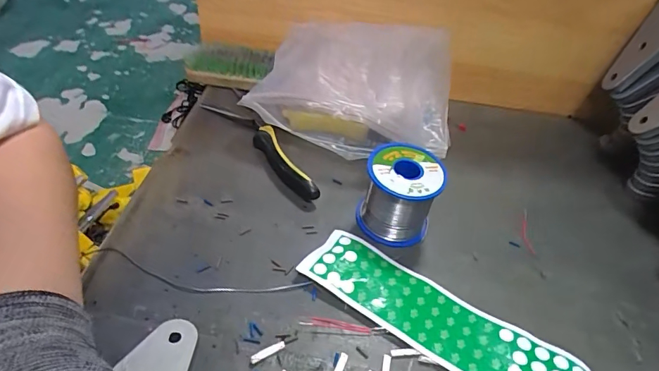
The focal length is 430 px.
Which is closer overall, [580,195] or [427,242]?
[427,242]

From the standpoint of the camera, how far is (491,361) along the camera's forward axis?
30.6cm

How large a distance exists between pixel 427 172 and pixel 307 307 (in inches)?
5.84

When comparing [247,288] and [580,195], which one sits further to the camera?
[580,195]

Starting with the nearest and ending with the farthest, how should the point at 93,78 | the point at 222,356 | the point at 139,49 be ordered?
the point at 222,356 < the point at 93,78 < the point at 139,49

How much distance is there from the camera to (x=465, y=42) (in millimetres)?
508

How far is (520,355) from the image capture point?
12.22 inches

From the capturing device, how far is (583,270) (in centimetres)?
38.5

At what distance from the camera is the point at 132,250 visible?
1.132 ft

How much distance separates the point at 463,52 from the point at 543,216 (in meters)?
0.217

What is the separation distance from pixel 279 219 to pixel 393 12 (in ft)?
0.963

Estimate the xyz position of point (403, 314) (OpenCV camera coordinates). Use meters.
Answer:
(0.056, 0.097, 0.325)

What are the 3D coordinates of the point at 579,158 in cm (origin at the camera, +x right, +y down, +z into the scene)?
(29.7, -3.2, 50.9)

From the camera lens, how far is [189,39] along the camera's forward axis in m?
2.472

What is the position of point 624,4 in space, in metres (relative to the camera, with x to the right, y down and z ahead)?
(0.341, -0.208, 0.494)

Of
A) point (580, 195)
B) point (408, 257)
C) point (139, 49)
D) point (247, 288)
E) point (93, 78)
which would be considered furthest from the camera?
point (139, 49)

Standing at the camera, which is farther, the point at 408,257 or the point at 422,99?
the point at 422,99

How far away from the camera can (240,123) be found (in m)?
0.476

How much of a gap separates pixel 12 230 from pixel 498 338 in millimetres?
332

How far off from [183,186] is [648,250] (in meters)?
0.448

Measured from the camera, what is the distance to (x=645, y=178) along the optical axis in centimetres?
44.4

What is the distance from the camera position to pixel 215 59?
525 millimetres

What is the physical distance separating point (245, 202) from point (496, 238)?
23.6cm
